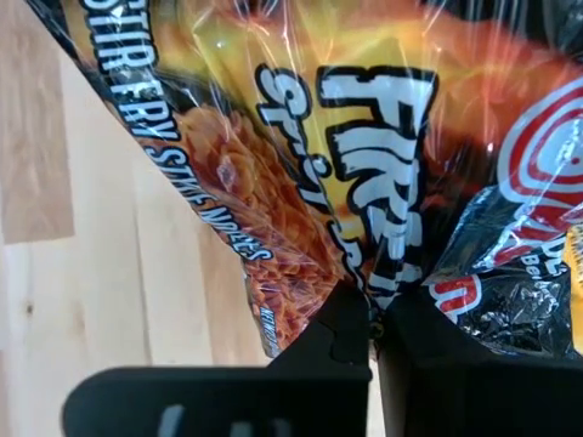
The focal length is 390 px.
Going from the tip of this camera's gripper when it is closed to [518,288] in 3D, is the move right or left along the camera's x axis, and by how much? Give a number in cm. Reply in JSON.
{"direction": "right", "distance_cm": 5.0}

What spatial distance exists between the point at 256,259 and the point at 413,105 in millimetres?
66

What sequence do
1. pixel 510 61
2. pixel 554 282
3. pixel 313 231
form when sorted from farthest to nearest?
pixel 554 282 → pixel 313 231 → pixel 510 61

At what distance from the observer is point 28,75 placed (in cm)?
30.8

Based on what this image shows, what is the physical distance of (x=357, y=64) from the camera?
0.219 ft

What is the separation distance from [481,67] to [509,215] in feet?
0.108

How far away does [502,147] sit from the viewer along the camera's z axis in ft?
0.229

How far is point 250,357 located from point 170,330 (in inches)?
2.59

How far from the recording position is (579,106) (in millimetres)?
64

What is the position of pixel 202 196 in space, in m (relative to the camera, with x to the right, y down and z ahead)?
(-0.022, -0.006, 0.099)

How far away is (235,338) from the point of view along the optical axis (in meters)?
0.315

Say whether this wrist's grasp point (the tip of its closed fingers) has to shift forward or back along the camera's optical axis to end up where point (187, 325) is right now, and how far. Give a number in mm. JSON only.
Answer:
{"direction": "forward", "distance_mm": 202}

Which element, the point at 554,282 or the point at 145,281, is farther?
the point at 145,281

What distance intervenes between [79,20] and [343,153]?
0.054 metres

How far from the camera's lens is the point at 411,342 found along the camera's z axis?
0.210 ft

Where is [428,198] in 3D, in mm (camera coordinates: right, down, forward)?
(28, -4, 79)

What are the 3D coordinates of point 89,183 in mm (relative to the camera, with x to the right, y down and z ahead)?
(-153, -26, 308)

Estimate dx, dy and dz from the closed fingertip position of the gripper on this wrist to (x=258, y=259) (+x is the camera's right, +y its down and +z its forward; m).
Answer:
(-0.028, -0.007, 0.008)

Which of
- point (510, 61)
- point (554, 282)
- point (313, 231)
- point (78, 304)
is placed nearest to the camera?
point (510, 61)

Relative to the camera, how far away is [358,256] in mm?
86

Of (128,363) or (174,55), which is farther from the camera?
(128,363)

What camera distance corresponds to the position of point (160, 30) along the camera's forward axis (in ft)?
0.245

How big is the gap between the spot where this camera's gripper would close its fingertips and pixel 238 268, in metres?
0.222

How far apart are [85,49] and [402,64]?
0.059 m

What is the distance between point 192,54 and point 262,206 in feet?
0.120

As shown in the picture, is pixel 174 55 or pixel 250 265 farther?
pixel 250 265

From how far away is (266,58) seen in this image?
0.072 meters
